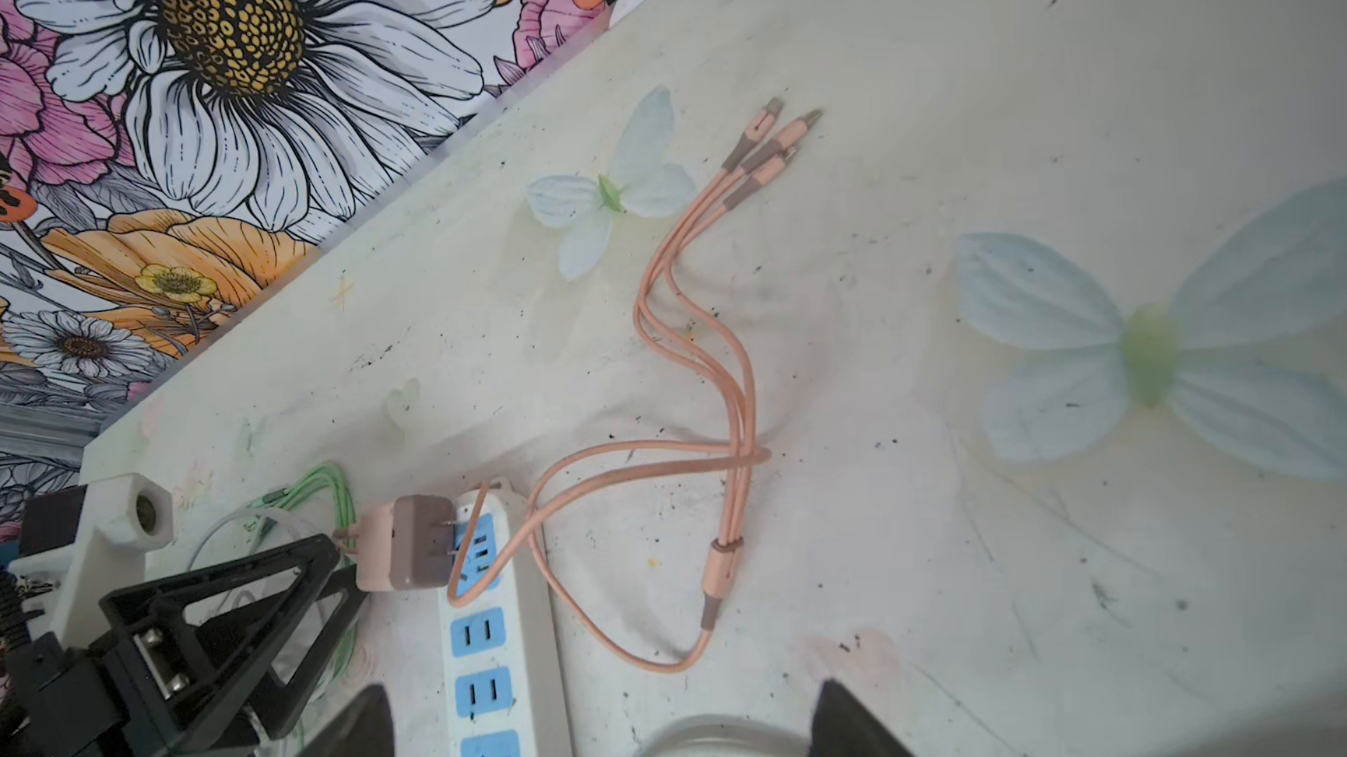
Let me check the distance from the white power strip near (496, 696) to the plug near (399, 543). Answer: 7.9 cm
How much is the width of the plug near (399, 543)? Answer: 5.0 cm
